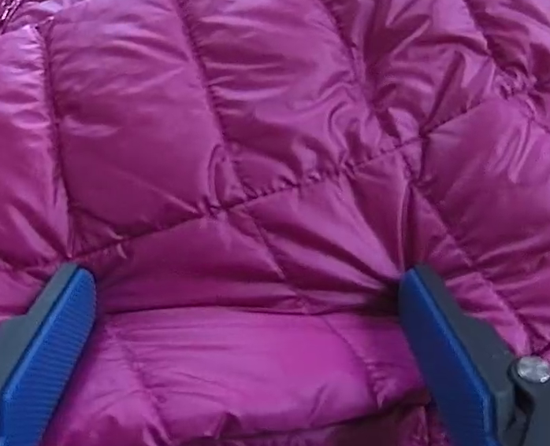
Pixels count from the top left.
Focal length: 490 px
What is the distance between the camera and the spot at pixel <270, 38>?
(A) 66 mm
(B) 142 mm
(B) 142 mm
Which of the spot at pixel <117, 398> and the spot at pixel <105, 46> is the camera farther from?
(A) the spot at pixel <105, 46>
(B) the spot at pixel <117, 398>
(A) the spot at pixel <105, 46>
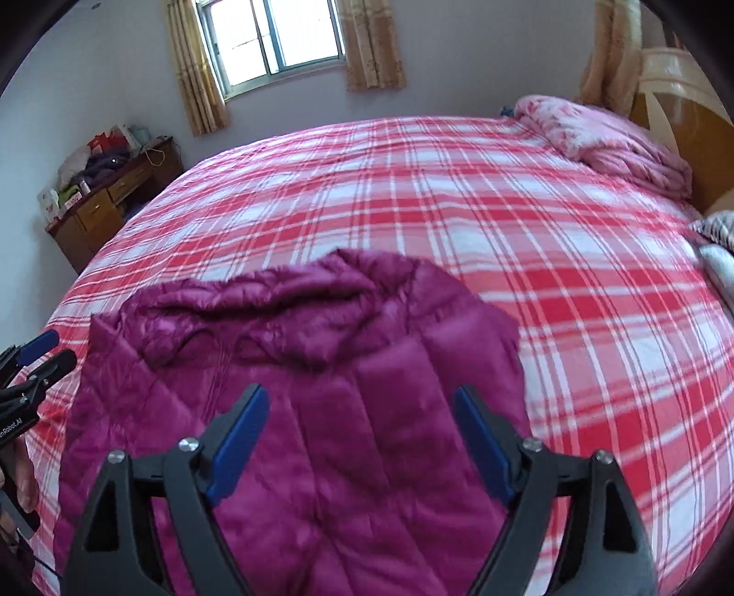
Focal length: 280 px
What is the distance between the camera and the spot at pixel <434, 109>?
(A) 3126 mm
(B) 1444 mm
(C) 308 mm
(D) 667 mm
(B) 1444 mm
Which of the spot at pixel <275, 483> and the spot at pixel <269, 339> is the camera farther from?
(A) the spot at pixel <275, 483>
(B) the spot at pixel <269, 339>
(B) the spot at pixel <269, 339>
